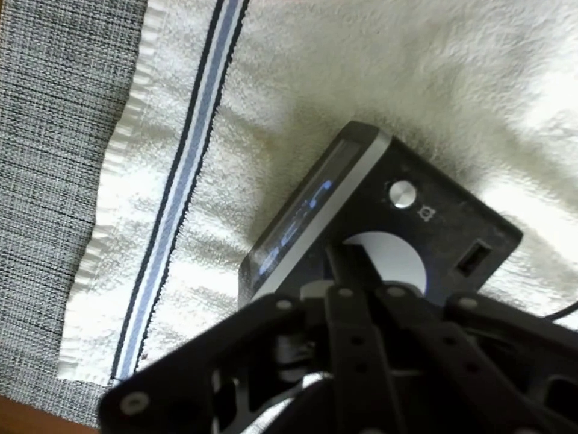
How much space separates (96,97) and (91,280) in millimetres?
106

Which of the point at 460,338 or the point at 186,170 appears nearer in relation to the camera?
the point at 460,338

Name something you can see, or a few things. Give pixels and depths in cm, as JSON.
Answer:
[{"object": "round white button", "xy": [399, 260], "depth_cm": 17.2}]

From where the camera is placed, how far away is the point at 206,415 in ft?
0.279

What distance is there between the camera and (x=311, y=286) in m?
0.177

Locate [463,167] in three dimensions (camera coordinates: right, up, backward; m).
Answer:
(0.088, 0.025, -0.228)

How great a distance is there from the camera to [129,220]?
25.1 centimetres

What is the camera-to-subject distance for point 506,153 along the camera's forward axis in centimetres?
22.6

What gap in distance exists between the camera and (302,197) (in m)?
0.215

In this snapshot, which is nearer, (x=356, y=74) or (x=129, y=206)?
(x=356, y=74)

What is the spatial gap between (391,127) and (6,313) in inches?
10.07

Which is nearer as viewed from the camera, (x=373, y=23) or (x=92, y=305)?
(x=373, y=23)

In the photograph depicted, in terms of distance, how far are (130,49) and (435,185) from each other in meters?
0.180

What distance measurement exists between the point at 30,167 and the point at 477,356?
260 millimetres

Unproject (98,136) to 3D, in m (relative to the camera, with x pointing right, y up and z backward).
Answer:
(-0.110, 0.046, -0.251)

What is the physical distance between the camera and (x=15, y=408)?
0.903 ft

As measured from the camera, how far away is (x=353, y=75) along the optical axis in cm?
22.9

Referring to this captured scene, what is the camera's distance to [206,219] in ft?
0.806
